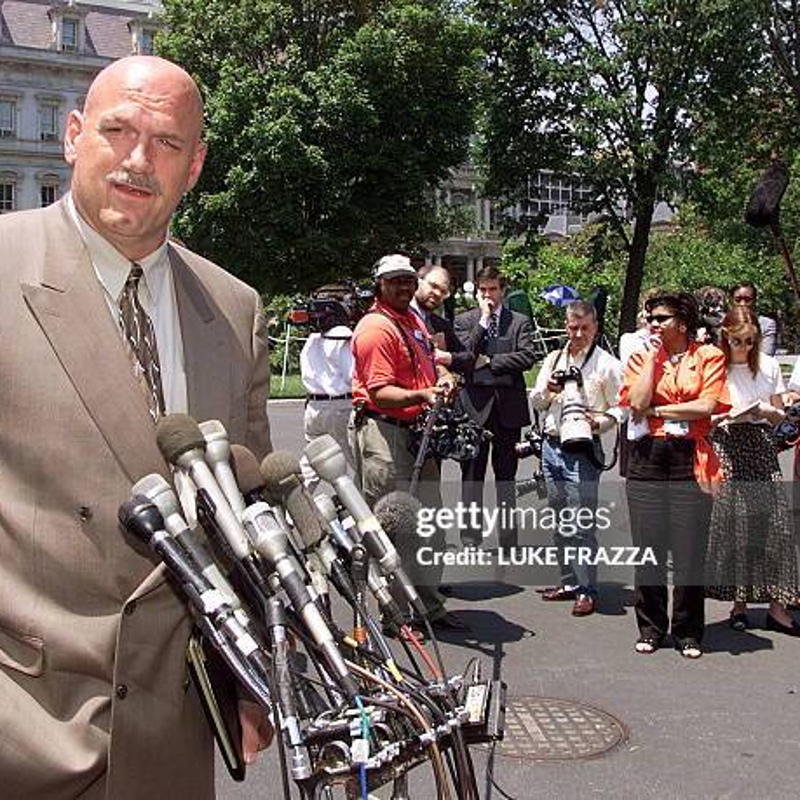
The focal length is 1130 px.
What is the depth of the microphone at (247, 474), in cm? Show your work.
Edges: (236, 444), (247, 498)
Actual size across the view: about 11.3 cm
Size in the image = sqrt((247 - 236)^2 + (498 - 444)^2) = 55 px
Distance = focal length * actual size / size in the image = 1130 * 11.3 / 55 = 232.2 cm
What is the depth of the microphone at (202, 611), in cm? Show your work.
Edges: (126, 501), (273, 699)
Actual size across the view: about 43.0 cm
Size in the image = sqrt((273 - 126)^2 + (699 - 501)^2) = 247 px
Distance = focal length * actual size / size in the image = 1130 * 43.0 / 247 = 196.7 cm
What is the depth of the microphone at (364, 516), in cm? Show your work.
Edges: (314, 438), (422, 619)
Actual size across the view: about 41.7 cm
Size in the image = sqrt((422 - 314)^2 + (619 - 438)^2) = 211 px
Distance = focal length * actual size / size in the image = 1130 * 41.7 / 211 = 223.3 cm
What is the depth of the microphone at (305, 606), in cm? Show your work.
Edges: (252, 504), (350, 698)
Actual size across the view: about 37.7 cm
Size in the image = sqrt((350 - 252)^2 + (698 - 504)^2) = 217 px
Distance = focal length * actual size / size in the image = 1130 * 37.7 / 217 = 196.3 cm
